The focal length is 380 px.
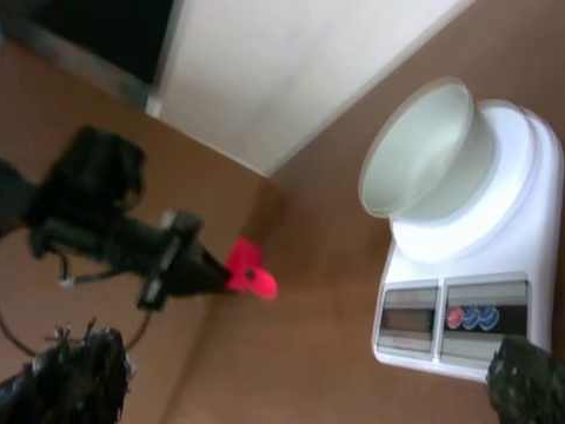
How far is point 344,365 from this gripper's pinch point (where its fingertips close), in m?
0.315

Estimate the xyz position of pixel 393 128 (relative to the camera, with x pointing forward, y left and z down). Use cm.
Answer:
(34.3, -10.3, -7.6)

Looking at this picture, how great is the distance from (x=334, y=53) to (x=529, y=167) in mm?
536

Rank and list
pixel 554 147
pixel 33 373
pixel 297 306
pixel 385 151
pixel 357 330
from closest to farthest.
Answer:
pixel 33 373
pixel 554 147
pixel 385 151
pixel 357 330
pixel 297 306

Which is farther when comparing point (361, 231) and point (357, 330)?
point (361, 231)

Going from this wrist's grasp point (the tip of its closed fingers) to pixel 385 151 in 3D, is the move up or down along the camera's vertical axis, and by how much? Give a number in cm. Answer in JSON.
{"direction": "up", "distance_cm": 9.1}

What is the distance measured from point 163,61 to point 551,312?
91.5cm

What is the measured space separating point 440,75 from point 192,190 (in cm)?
76.5

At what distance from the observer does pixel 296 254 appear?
2.106 feet

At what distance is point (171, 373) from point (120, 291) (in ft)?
0.773

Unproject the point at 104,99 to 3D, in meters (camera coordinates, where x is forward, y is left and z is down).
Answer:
(1.086, 0.485, -0.308)

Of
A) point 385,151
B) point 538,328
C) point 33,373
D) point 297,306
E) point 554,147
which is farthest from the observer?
point 297,306

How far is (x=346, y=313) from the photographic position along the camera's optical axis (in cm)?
42.1

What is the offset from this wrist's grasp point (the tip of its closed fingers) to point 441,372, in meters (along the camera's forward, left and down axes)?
(0.160, -0.103, 0.077)

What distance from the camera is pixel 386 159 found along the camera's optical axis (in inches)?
13.78

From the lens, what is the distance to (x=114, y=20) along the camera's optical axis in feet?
2.801

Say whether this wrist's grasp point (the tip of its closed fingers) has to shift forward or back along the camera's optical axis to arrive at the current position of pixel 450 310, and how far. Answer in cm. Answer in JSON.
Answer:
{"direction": "forward", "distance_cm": 17.2}

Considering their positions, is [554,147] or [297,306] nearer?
[554,147]

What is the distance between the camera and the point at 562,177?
247 mm

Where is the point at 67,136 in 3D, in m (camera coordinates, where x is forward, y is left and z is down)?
(1.032, 0.552, -0.197)

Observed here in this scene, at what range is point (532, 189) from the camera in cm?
24.3

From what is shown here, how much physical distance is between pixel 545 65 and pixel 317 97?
531 millimetres

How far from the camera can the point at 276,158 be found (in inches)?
42.63

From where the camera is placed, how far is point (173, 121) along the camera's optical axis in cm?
111.6

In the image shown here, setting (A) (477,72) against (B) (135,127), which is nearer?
(A) (477,72)

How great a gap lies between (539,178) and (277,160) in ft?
2.878

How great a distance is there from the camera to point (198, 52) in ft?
2.753
